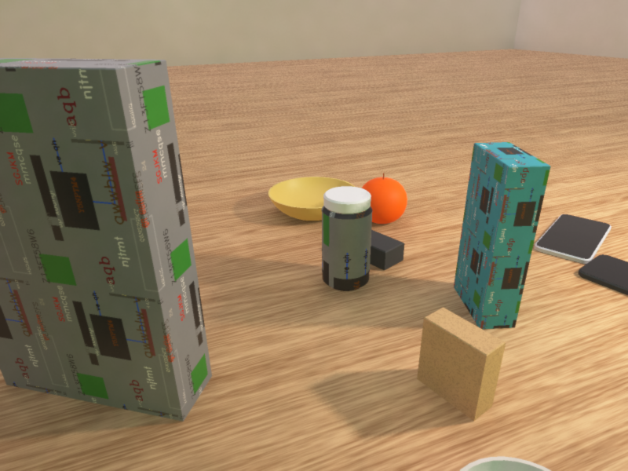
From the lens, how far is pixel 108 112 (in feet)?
0.930

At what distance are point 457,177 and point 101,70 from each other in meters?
0.821

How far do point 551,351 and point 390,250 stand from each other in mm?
226

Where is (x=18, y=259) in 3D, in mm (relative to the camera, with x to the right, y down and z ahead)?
(-233, 19, 360)

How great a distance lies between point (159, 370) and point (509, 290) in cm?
35.5

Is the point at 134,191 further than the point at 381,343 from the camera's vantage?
No

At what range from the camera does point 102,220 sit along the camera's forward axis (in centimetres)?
32.2

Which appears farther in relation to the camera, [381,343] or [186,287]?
[381,343]

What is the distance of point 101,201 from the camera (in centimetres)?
31.5

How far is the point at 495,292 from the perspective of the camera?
1.591 feet

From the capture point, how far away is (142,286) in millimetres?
339

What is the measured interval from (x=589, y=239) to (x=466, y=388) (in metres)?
0.426

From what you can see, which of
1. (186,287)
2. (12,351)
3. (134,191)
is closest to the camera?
(134,191)

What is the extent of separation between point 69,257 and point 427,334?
302 millimetres

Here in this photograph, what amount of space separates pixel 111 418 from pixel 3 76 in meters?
0.285

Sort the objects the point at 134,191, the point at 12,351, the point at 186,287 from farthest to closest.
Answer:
the point at 12,351, the point at 186,287, the point at 134,191

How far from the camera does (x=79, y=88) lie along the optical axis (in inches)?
11.07

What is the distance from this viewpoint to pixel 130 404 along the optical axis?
0.404m

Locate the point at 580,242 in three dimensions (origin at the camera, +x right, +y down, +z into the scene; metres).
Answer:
(0.392, 0.011, 0.672)

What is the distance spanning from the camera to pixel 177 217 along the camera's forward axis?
0.354m

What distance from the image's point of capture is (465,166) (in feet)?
3.389

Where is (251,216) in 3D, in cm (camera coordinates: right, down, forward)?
(-10.9, -3.4, 79.7)
